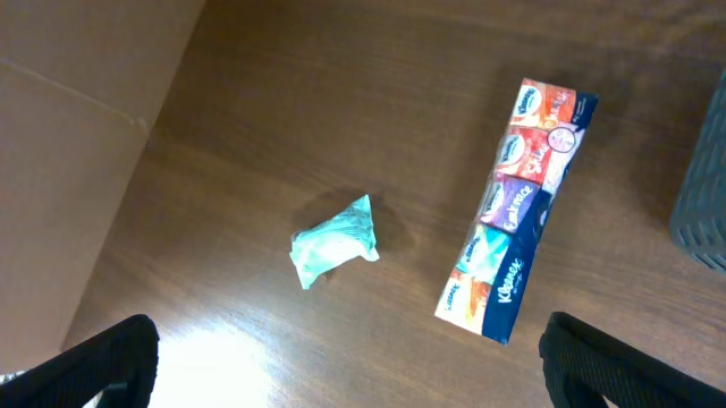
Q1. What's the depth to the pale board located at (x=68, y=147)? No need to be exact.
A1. 50 centimetres.

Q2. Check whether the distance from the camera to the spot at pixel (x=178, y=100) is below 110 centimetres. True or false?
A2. True.

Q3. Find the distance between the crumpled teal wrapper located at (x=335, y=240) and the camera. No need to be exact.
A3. 43 centimetres.

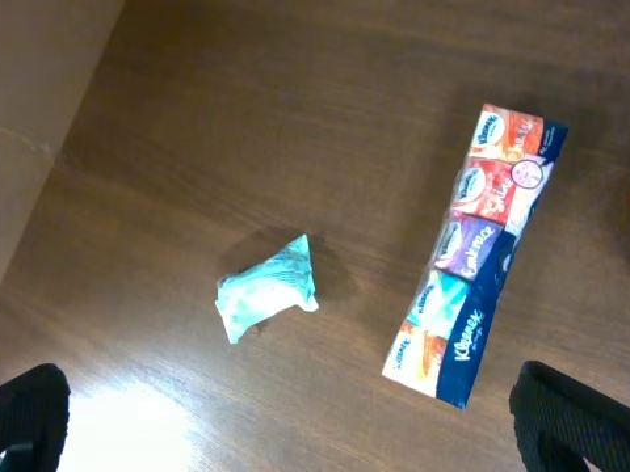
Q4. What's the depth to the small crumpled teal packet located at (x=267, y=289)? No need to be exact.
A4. 43 centimetres.

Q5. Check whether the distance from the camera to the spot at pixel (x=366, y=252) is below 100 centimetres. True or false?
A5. True.

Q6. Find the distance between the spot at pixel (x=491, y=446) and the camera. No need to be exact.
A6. 39 centimetres.

